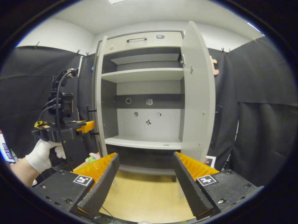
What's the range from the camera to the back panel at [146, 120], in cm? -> 75.8cm
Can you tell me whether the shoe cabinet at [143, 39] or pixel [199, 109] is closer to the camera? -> Pixel [199, 109]
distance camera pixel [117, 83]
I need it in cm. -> 74.9cm
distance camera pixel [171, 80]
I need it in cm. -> 69.1cm
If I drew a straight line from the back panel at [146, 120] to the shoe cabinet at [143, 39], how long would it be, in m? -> 0.619m
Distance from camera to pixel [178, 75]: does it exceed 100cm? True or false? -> False
